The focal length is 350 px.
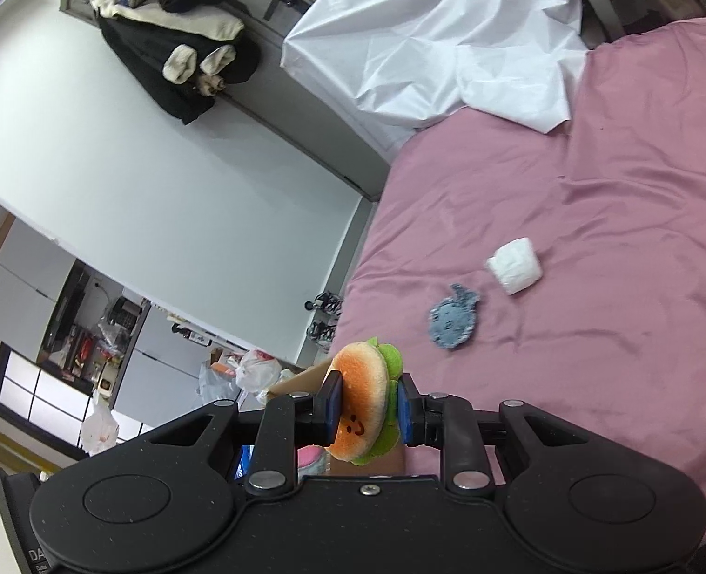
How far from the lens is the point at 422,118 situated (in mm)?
582

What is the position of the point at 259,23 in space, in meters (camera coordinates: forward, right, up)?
(0.942, -0.345, 0.935)

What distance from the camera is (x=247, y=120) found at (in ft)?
4.671

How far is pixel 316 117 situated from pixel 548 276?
1325 millimetres

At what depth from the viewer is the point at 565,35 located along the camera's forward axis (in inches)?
15.10

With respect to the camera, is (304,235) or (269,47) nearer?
(269,47)

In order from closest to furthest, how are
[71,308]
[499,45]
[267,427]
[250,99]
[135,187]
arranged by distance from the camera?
1. [267,427]
2. [499,45]
3. [135,187]
4. [250,99]
5. [71,308]

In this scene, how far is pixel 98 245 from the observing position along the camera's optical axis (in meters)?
1.055

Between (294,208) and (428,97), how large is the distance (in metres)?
1.044

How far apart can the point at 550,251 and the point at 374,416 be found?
0.256 m

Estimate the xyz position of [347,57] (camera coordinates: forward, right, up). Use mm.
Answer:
(629, -18, 491)

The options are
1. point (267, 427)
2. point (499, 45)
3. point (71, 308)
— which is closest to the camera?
point (267, 427)

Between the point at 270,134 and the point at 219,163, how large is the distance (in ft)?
0.975

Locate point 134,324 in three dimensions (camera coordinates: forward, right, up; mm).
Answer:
(2231, -1648, -268)

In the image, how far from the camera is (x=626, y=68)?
255mm

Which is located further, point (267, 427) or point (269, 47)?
point (269, 47)

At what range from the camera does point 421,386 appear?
348mm

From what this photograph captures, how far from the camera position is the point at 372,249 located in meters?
0.555

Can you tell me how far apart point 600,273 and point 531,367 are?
0.320 feet

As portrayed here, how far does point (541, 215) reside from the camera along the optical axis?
313mm

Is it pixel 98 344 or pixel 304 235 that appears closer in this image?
pixel 304 235

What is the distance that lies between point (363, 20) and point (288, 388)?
2.447ft

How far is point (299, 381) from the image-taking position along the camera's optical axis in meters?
0.388
